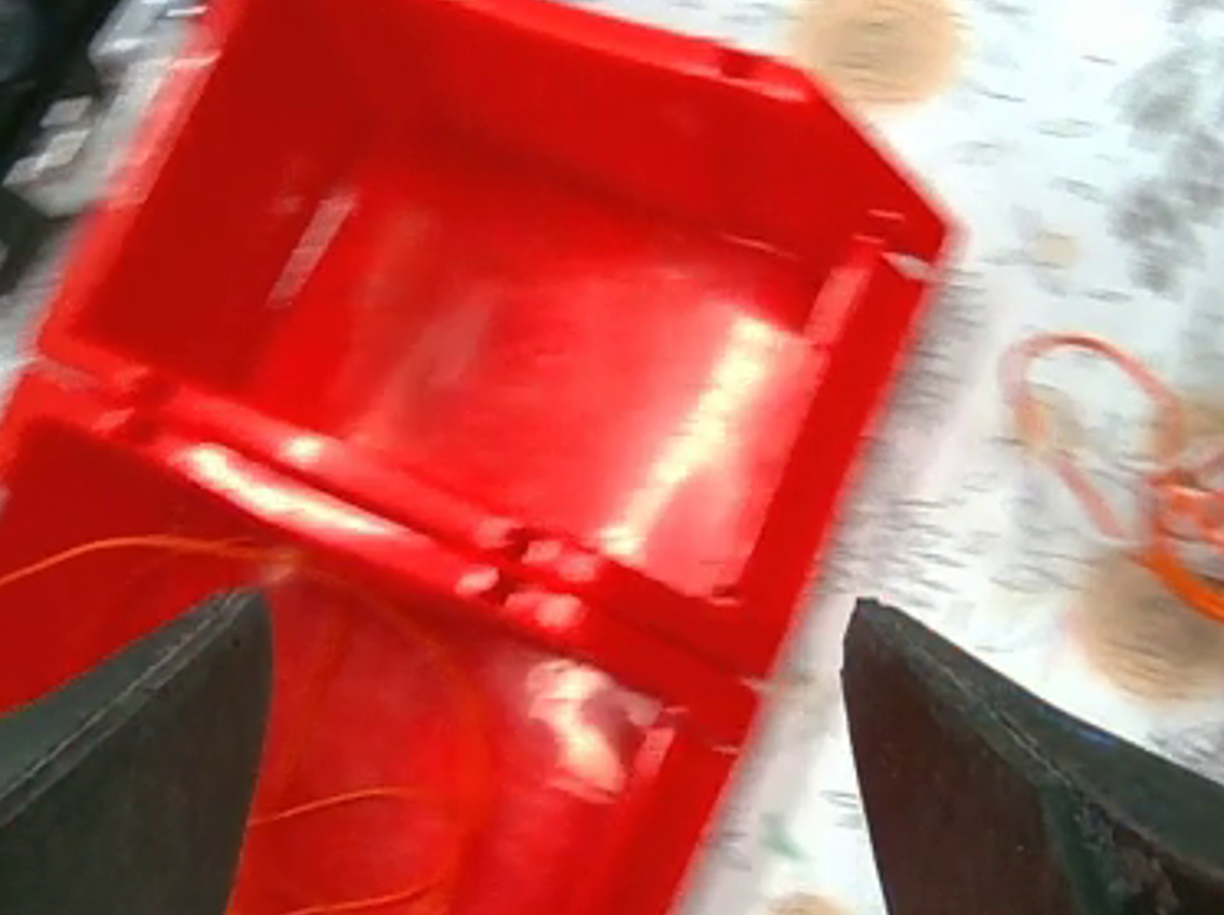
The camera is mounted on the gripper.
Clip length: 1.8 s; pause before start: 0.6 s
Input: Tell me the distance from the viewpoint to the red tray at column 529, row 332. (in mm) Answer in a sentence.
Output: The range from the camera to the red tray at column 529, row 332 is 351 mm.
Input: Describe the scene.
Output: Two red plastic bins sit side by side on a pale, patterned surface with tan spots. Thin orange strands lie in the lower bin, and a looped orange cord rests on the surface at the right. Two dark gripper fingers reach in from the bottom, and the picture is blurred by motion.
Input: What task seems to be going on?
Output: The gripper seems to be moving orange cords or bands into or out of a red bin.
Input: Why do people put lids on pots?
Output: A lid traps heat and steam, so food cooks faster and less water boils away.
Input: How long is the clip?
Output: 1.8 seconds
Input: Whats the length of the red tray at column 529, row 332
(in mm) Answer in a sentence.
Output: Judging from the image, the red tray at column 529, row 332 is about 177 mm long.
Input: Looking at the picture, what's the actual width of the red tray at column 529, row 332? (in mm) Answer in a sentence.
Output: The red tray at column 529, row 332 measures 119 mm across.
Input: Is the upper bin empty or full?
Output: Empty
